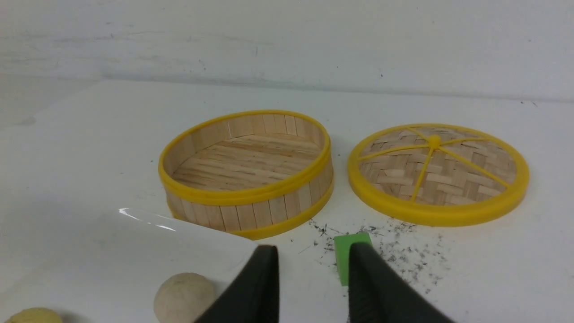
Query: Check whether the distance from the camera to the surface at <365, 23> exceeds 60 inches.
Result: No.
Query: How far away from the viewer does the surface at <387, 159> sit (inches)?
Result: 20.7
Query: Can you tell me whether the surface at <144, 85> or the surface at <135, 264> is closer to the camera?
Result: surface at <135, 264>
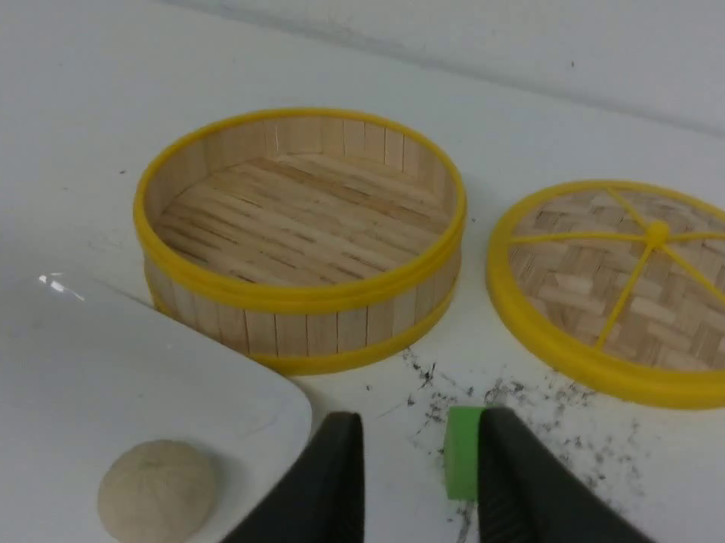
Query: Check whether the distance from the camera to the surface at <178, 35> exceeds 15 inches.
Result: Yes.
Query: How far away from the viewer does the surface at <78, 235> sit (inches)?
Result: 20.9
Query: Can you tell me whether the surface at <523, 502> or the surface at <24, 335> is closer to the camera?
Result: surface at <523, 502>
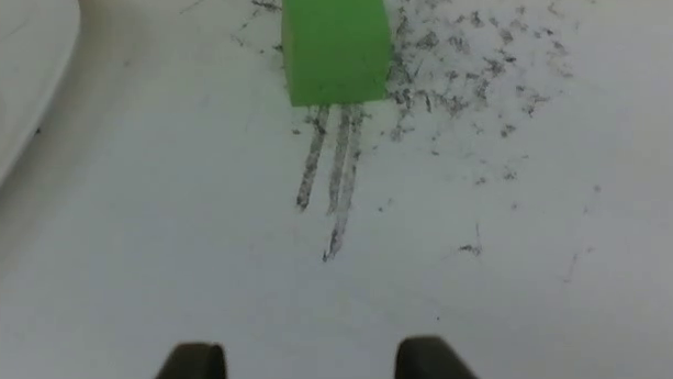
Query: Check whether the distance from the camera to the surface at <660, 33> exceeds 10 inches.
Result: Yes.
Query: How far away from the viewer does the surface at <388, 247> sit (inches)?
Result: 13.2
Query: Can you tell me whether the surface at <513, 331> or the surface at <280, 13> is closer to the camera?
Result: surface at <513, 331>
